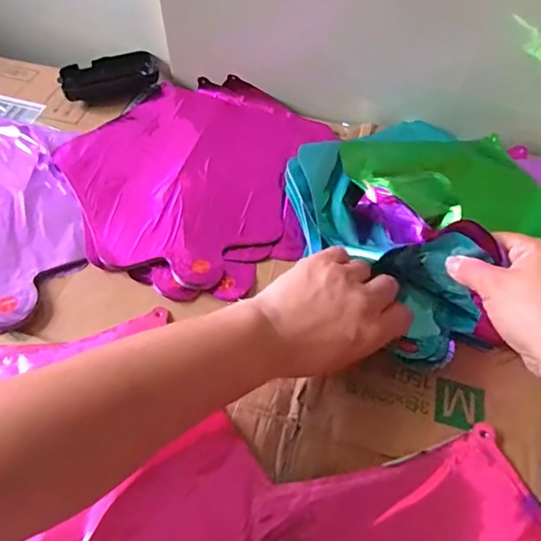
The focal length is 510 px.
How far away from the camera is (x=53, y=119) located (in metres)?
0.54

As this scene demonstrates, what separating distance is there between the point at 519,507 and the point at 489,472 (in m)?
0.02

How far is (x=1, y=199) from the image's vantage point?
0.47 metres

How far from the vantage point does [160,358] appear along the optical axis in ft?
0.95

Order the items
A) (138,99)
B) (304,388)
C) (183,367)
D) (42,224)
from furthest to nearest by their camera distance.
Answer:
(138,99) → (42,224) → (304,388) → (183,367)

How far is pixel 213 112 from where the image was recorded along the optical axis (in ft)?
1.81

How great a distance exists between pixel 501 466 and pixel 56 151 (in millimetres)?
466

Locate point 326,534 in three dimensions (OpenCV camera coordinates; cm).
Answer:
(3.2, 16.1, 34.6)

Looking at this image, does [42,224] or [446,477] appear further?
[42,224]

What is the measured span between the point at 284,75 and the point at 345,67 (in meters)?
0.08

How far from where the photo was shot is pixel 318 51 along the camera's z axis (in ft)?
2.06

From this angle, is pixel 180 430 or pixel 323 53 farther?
pixel 323 53

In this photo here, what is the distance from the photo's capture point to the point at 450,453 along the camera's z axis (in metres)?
0.37

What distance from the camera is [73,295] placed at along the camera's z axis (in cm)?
42.6

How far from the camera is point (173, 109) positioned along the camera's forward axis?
0.56 metres

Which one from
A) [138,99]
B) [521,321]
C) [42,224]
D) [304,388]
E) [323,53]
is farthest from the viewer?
[323,53]

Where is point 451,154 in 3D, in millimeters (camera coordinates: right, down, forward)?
(180, -121, 522)

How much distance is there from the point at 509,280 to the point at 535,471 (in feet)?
0.42

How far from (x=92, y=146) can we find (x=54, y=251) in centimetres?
13.1

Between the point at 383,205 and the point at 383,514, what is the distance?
0.21m

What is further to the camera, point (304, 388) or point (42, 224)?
point (42, 224)

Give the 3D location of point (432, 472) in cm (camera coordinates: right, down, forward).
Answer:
(10.3, 12.8, 36.4)

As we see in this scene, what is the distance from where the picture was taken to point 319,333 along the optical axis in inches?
13.38
